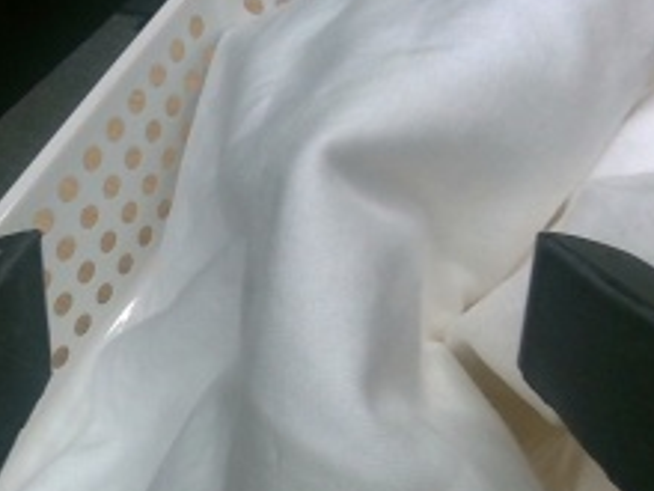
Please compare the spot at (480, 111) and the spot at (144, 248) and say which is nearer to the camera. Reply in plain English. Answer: Between the spot at (480, 111) and the spot at (144, 248), the lens is nearest to the spot at (480, 111).
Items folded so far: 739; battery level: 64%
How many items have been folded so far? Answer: So far, 739 items have been folded.
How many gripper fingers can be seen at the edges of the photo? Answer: Two fingers
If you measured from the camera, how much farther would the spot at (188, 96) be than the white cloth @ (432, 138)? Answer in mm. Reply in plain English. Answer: How much farther the spot at (188, 96) is than the white cloth @ (432, 138) from the camera: 141 millimetres.
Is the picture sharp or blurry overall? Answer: Blurry
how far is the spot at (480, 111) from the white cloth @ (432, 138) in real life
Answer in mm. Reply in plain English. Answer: The straight-line distance between the white cloth @ (432, 138) and the spot at (480, 111) is 12 millimetres.
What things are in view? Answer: White cloth, a white basket with round holes, and two dark gripper fingers are in view.
